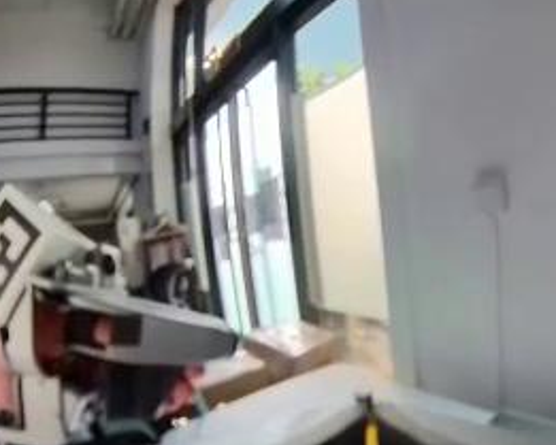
Estimate the camera's range to the surface at (520, 120). Answer in a sentence.
It's roughly 2.0 ft from the lens.
What depth does the camera see the surface at (239, 88) at? Tell me briefly.
8.2 ft or so.
how far away is the surface at (233, 314) from the camera in this shot
Answer in a sentence.
Its depth is about 9.6 ft.
Find which of the surface at (322, 169) and the surface at (203, 273) lies farther from the camera. Answer in a sentence.
The surface at (203, 273) is the more distant one.
How far is the surface at (203, 273) from the surface at (265, 103)? Answer in a sentence.
That's roughly 6.5 ft.
In this picture, how far from the camera is the surface at (510, 254)? Tell me briefly.
Approximately 2.1 ft.
Find the depth of the surface at (265, 103). Tell me briefly.
7.2 ft, roughly.
